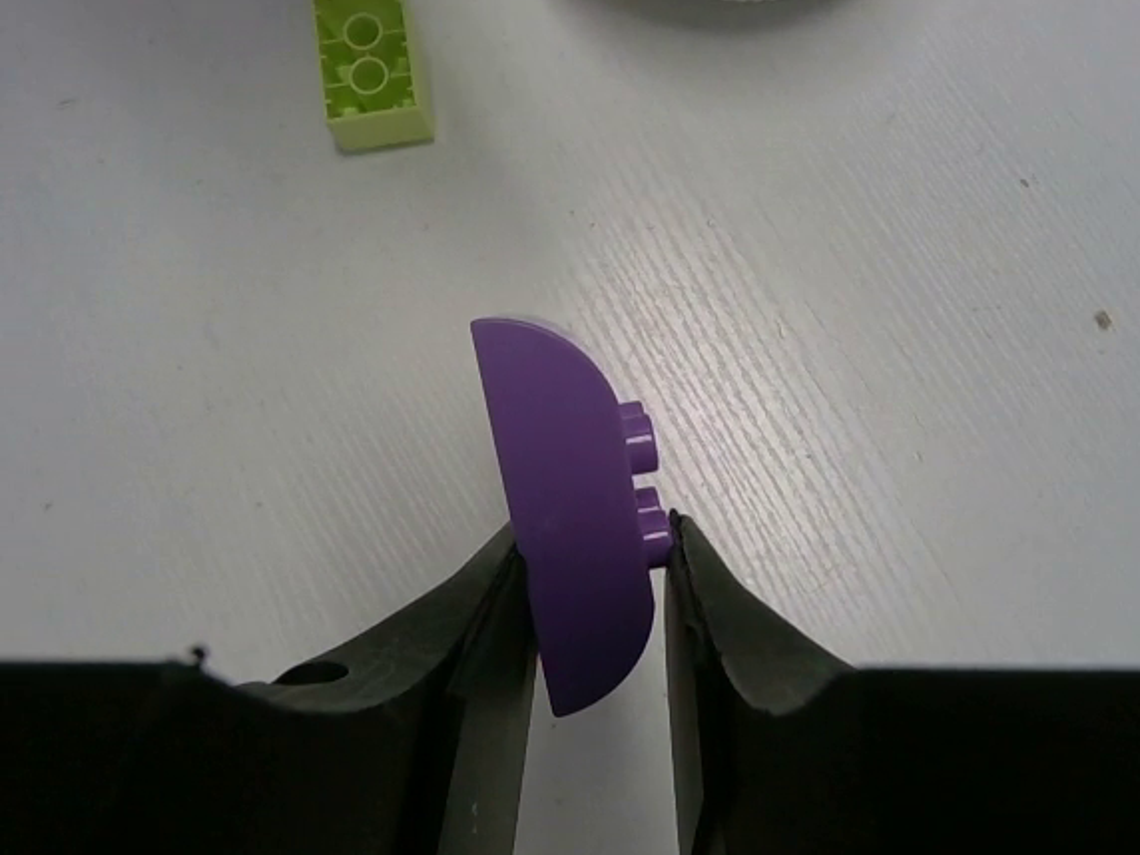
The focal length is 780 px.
[request] How wide should I open the fingers to get around the purple lego, in cm? Return JSON.
[reply] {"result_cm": 2.3}
[request] What depth would a depth sensor at the camera report for the purple lego, in cm? Return JSON.
[reply] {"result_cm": 11.9}
[request] How long is the purple lego physically, in cm? Return JSON.
[reply] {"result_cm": 5.6}
[request] Estimate the true distance between the purple lego at (590, 535) and the lime green brick at (369, 56). [cm] Return JSON.
[reply] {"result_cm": 21.5}
[request] Give the depth of the lime green brick relative to the camera. [cm] Return JSON.
[reply] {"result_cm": 25.7}
